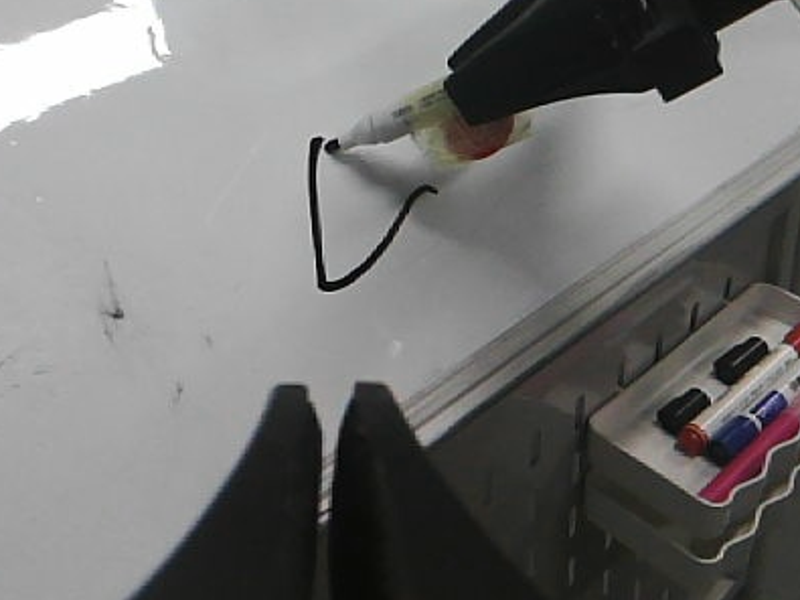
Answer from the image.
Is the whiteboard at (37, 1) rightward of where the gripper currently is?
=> nope
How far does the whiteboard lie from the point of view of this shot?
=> The depth of the whiteboard is 15.1 in.
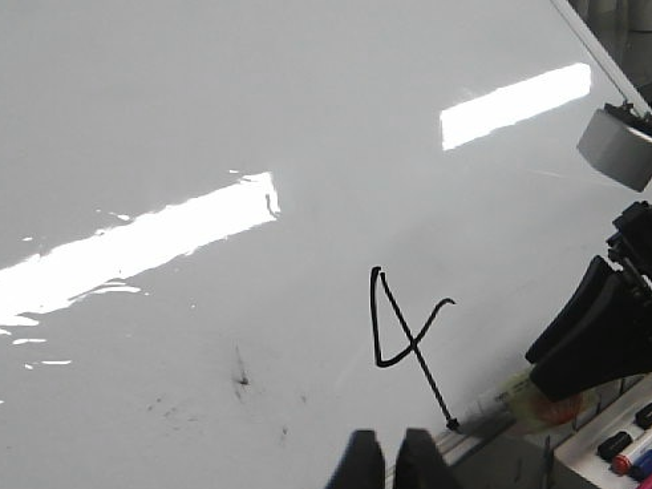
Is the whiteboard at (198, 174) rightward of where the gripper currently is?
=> nope
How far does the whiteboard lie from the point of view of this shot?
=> The depth of the whiteboard is 15.3 in.
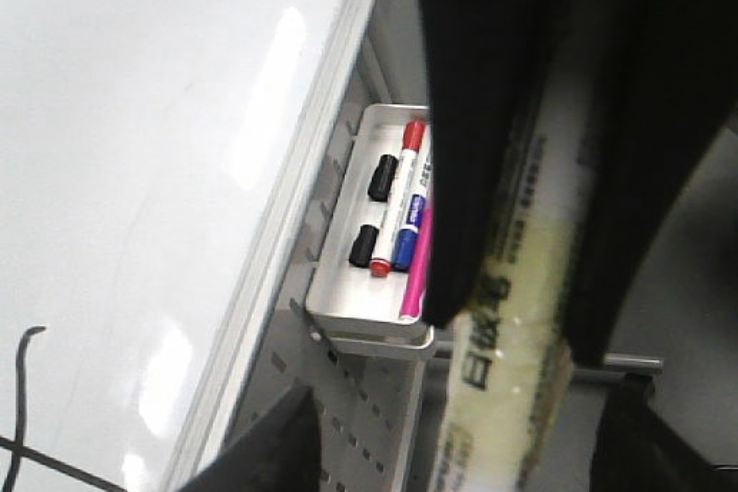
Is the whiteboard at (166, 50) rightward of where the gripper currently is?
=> nope
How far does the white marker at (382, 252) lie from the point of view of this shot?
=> The depth of the white marker at (382, 252) is 20.8 in.
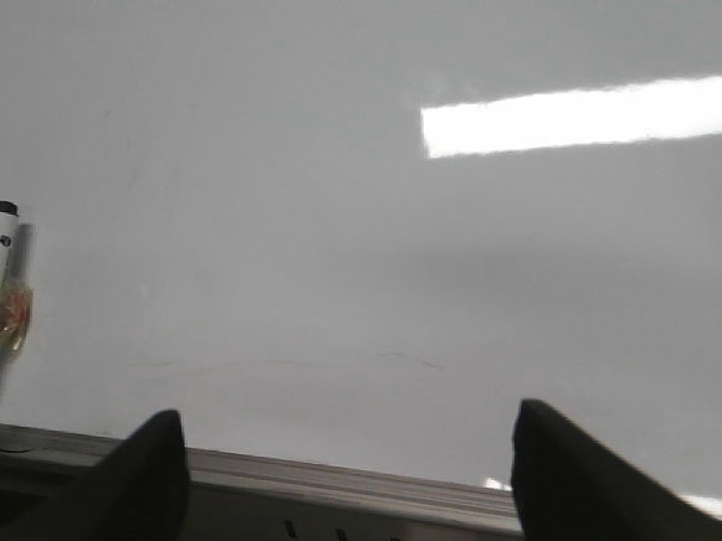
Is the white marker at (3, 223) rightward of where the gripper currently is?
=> nope
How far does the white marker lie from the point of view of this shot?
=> The depth of the white marker is 15.1 in.
